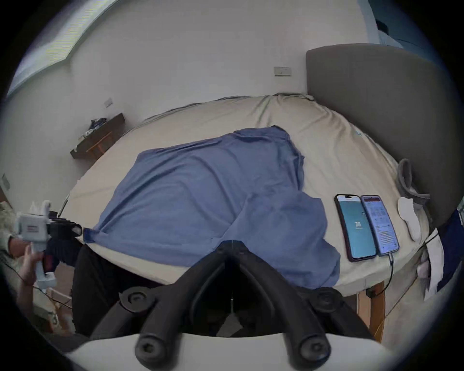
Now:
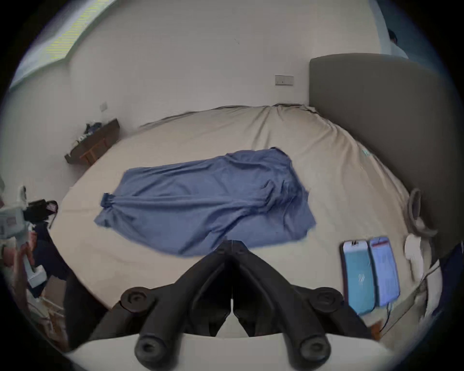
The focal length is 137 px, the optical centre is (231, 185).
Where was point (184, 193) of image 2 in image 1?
[199, 163]
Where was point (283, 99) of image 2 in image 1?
[282, 89]
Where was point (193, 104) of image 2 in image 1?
[197, 95]
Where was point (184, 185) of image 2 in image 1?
[198, 157]
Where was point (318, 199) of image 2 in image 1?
[314, 163]
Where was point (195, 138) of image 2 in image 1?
[203, 123]
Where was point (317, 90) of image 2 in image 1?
[315, 79]
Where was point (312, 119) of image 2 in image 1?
[309, 105]
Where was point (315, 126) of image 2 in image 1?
[312, 111]
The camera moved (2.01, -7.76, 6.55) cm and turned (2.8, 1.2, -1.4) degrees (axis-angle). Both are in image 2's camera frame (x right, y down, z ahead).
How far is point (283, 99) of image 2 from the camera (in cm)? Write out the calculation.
Match in image 1: (282, 89)
Lens distortion: too large to triangulate
Estimated depth ≈ 110.5 cm
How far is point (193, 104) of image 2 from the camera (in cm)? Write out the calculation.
Match in image 1: (197, 95)
Lens distortion: too large to triangulate
Estimated depth ≈ 120.4 cm
